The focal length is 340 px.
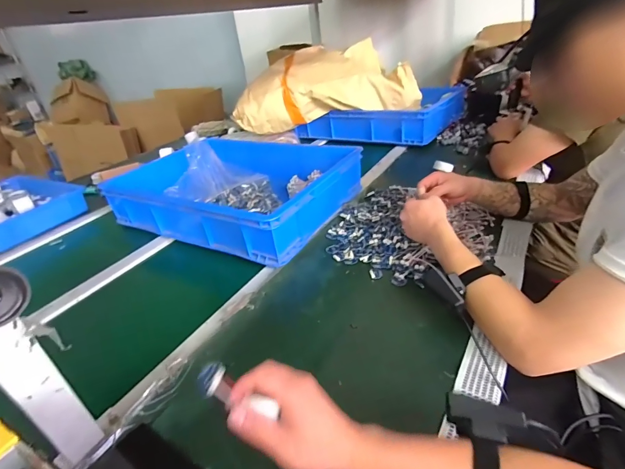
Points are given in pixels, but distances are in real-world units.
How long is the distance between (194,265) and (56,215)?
1.711 feet

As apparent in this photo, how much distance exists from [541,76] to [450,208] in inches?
14.52

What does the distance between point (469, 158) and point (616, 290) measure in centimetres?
70.9

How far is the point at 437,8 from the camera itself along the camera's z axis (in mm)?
1553

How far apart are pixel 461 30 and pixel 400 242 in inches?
53.26

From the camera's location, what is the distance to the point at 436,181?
28.73 inches

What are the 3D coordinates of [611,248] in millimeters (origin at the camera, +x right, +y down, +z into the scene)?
(357, 16, 412)

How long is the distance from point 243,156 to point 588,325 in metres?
0.910

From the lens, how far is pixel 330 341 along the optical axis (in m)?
0.552

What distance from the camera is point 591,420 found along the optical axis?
53.6 centimetres

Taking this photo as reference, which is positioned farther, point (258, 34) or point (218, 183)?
point (258, 34)

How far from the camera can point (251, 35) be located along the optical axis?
2212 mm

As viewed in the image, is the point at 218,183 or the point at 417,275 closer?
the point at 417,275

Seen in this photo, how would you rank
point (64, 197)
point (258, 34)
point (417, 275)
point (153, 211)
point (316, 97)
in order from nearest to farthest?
point (417, 275)
point (153, 211)
point (64, 197)
point (316, 97)
point (258, 34)

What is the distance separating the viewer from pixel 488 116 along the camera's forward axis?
1324 mm

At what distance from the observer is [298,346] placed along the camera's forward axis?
54.8 cm

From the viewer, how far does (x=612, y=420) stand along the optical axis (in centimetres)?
50.6

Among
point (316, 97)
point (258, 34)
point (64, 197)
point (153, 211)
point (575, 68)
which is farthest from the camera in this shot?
point (258, 34)

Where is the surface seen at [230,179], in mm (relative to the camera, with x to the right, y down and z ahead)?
(-215, -145, 906)

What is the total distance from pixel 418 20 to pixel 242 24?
1.155 meters

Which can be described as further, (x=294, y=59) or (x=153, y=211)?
(x=294, y=59)

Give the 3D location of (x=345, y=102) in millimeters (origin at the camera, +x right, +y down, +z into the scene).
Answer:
(121, -481, 1260)

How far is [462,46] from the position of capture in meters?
1.593
